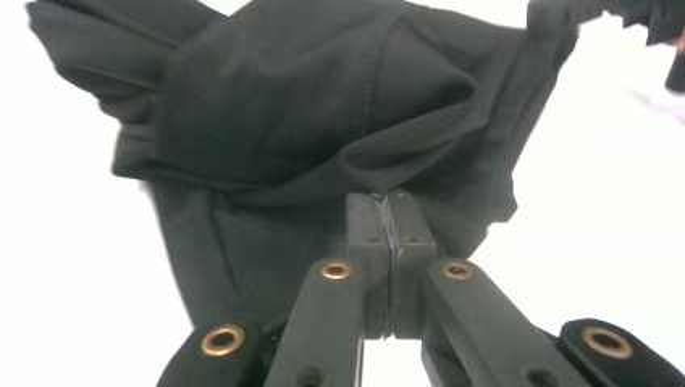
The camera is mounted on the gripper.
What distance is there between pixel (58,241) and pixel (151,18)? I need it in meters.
Approximately 0.098 m

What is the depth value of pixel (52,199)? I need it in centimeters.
Approximately 15.4 cm

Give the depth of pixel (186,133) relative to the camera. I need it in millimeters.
Approximately 137 mm

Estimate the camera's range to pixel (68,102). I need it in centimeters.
Approximately 18.9 cm

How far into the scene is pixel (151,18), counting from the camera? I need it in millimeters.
Approximately 129 mm

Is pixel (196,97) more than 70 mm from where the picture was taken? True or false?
True

